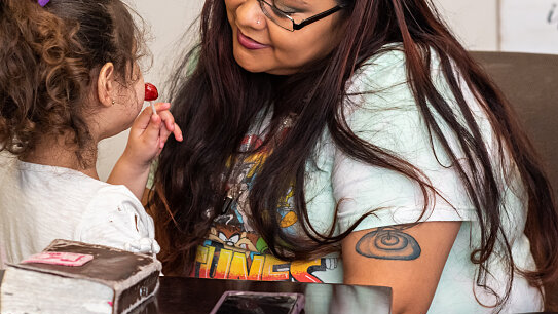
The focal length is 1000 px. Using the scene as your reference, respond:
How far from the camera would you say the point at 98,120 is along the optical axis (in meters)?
1.47

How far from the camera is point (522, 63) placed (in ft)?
6.06

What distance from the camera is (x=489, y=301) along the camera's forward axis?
1.50m

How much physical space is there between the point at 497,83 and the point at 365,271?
66 cm

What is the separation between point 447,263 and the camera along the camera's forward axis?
1.49 meters

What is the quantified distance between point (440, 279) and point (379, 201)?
186mm

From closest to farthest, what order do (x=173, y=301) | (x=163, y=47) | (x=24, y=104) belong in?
(x=173, y=301) < (x=24, y=104) < (x=163, y=47)

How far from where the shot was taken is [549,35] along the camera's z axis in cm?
258

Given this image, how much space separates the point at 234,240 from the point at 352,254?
0.26 meters

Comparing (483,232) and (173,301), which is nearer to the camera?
(173,301)

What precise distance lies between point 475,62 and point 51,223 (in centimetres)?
71

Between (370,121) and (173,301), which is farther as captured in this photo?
(370,121)

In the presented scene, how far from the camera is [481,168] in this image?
1429 mm

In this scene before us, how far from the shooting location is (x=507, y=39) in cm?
257

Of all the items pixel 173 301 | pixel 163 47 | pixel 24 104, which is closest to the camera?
pixel 173 301

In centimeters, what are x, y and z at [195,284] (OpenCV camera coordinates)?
(-9, 14, 106)

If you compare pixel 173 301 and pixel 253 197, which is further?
pixel 253 197

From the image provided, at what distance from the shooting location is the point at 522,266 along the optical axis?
1.56 meters

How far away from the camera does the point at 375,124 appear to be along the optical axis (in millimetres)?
1435

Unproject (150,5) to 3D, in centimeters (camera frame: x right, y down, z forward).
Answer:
(-34, -40, 262)

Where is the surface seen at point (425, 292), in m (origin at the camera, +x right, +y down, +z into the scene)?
(0.20, 0.18, 1.34)

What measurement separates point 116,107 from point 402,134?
1.40 ft

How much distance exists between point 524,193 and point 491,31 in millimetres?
1109
